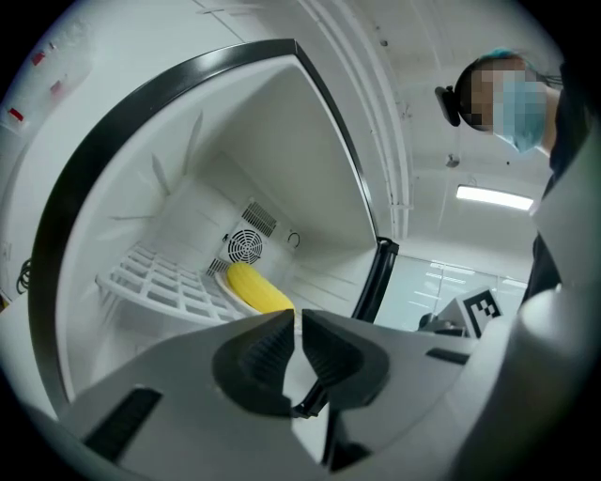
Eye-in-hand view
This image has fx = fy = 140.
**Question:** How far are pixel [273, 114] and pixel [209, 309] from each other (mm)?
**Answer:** Somewhere around 234 millimeters.

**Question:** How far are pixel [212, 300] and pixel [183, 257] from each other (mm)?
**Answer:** Somewhere around 131 millimeters.

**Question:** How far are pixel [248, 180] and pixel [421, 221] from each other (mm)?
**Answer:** Somewhere around 3280 millimeters.

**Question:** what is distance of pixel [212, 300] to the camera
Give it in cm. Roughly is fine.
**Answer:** The depth is 15 centimeters.

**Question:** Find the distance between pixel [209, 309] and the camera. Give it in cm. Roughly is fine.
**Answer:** Close to 12 centimeters.

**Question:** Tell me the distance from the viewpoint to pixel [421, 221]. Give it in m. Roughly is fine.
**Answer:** Maybe 2.33 meters.

